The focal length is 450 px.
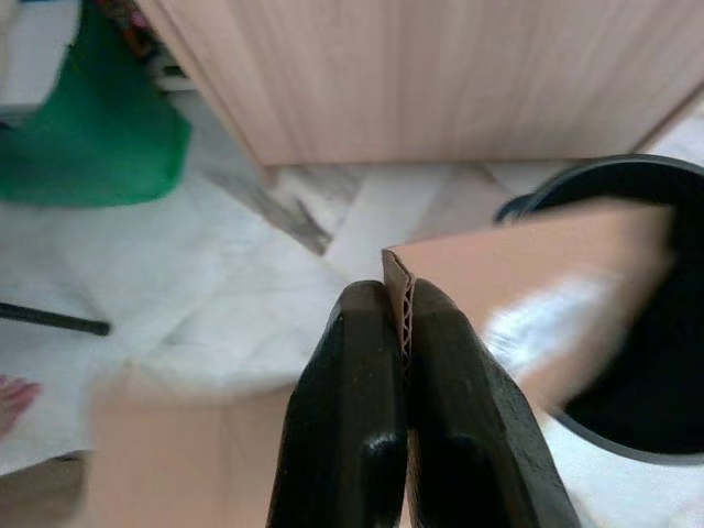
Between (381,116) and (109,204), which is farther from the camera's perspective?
(109,204)

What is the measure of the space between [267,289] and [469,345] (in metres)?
0.708

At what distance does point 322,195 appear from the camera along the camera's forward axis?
78.2cm

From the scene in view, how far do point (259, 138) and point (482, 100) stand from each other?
305mm

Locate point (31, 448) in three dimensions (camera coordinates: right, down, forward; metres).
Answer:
(-0.544, 0.313, 0.747)

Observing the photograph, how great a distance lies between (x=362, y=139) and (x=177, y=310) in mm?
436

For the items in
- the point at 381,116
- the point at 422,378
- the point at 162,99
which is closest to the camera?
the point at 422,378

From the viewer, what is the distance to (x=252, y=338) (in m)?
0.733

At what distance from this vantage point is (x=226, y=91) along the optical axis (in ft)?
1.688

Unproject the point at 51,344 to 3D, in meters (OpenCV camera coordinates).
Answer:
(-0.556, 0.152, 0.812)

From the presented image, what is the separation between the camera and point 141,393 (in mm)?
740

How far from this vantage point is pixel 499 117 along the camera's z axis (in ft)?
1.881

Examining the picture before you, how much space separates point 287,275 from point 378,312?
2.273 ft

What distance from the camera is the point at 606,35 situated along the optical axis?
1.421ft

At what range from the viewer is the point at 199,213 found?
32.51 inches

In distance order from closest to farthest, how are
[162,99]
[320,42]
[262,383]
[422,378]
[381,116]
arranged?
[422,378] < [320,42] < [381,116] < [262,383] < [162,99]

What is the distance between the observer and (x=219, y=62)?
46.6cm

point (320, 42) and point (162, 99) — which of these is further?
point (162, 99)

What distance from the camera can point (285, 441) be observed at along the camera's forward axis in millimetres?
62

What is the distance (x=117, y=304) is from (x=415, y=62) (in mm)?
669

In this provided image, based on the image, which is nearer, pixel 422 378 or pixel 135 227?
pixel 422 378

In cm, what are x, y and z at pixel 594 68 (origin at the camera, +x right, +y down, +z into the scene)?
(25.9, -20.9, 48.1)

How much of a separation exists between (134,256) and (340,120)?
499mm
